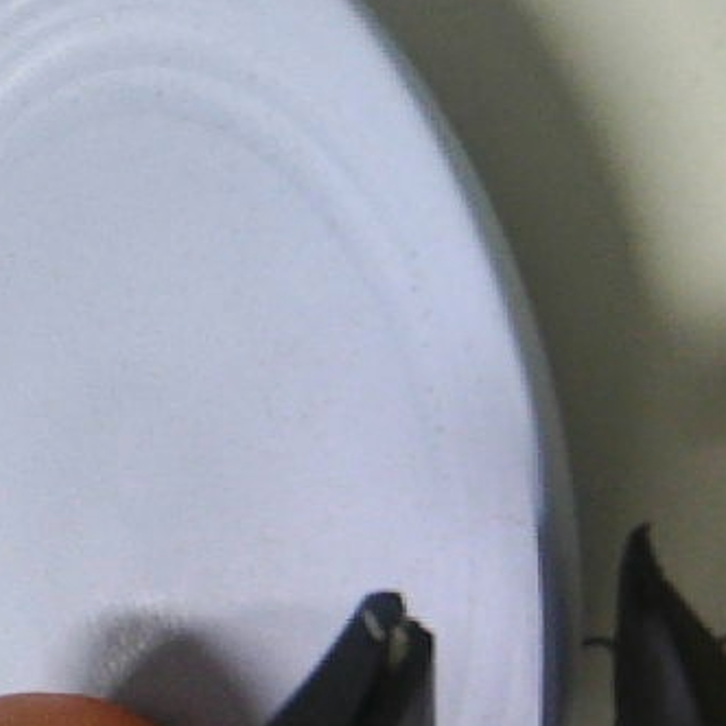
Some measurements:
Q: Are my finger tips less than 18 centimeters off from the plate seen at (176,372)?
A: yes
